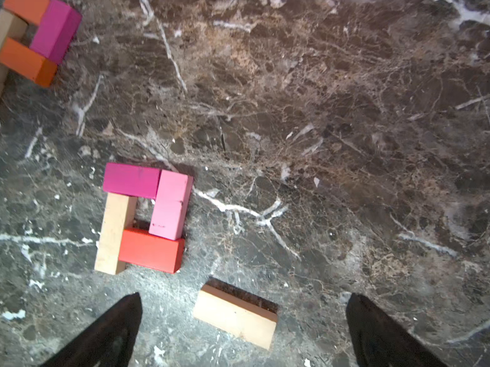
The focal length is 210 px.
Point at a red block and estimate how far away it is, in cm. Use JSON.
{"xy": [148, 250], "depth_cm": 20.7}
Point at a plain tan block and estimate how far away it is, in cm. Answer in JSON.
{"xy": [231, 314], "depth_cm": 19.3}
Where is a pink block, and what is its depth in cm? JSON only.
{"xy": [60, 21], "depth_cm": 23.5}
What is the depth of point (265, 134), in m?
0.212
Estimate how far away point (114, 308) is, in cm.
8.1
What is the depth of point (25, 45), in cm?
25.7
